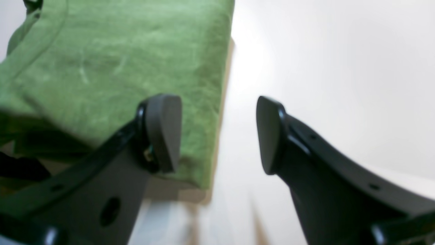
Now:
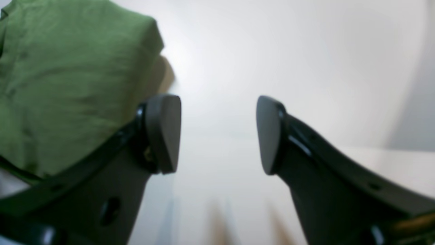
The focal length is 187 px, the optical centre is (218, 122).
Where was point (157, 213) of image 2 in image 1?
[221, 214]
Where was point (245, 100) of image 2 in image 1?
[327, 111]
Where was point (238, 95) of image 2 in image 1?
[320, 104]
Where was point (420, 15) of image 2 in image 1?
out of view
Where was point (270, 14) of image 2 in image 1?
[367, 18]
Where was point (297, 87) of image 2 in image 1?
[389, 107]
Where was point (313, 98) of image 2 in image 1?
[405, 122]
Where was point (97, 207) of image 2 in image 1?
on the gripper
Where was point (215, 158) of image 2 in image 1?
hidden
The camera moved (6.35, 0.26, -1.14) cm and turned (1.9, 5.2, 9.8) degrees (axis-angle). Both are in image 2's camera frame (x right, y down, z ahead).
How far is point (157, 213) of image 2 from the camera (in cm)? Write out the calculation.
Same point in image 1: (221, 214)
Lens distortion: small
Without the rotation = (221, 214) rotated by (-1.9, -5.2, -9.8) degrees = (220, 221)
Disparity in x = 220 - 157 = 63 px
Pixels from centre = 220 - 218 = 2 px
Depth = (focal length · move right - pixels from centre · move ahead) / disparity = (187 · 6.35 - 2 · (-1.14)) / 63 = (1187.45 - (-2.28)) / 63 = 1189.73 / 63 = 18.9 cm
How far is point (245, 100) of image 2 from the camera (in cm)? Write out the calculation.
Same point in image 1: (327, 111)
Lens distortion: small
Without the rotation = (327, 111) rotated by (-1.9, -5.2, -9.8) degrees = (302, 101)
Disparity in x = 302 - 245 = 57 px
Pixels from centre = 302 - 218 = 84 px
Depth = (focal length · move right - pixels from centre · move ahead) / disparity = (187 · 6.35 - 84 · (-1.14)) / 57 = (1187.45 - (-95.76)) / 57 = 1283.21 / 57 = 22.5 cm
